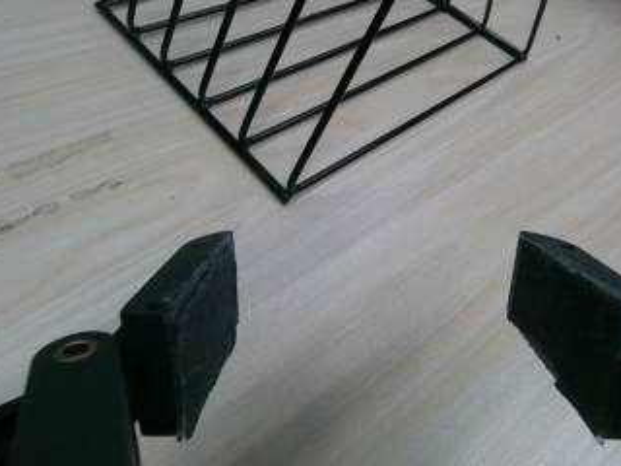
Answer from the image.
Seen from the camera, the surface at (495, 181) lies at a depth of 196 mm.
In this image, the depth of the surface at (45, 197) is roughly 165 mm.
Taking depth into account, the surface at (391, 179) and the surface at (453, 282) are 55 mm apart.
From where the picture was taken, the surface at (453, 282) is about 163 mm away.
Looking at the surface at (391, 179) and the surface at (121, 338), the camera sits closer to the surface at (121, 338).
